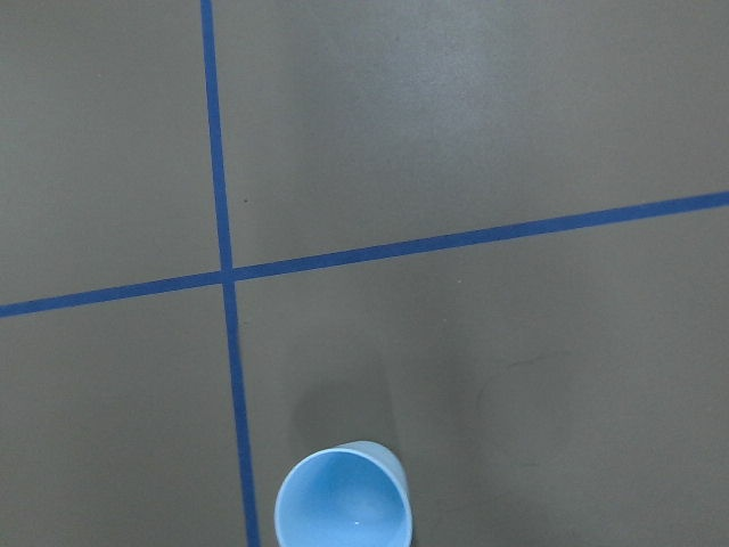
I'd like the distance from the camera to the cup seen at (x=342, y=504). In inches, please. 14.5in
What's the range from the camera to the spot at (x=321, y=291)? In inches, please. 15.6in
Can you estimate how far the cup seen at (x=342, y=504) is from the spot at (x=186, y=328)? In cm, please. 17.6cm
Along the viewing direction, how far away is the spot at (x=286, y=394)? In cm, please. 39.2cm
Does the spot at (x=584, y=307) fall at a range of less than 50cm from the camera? Yep
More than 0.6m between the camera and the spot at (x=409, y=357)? Nope
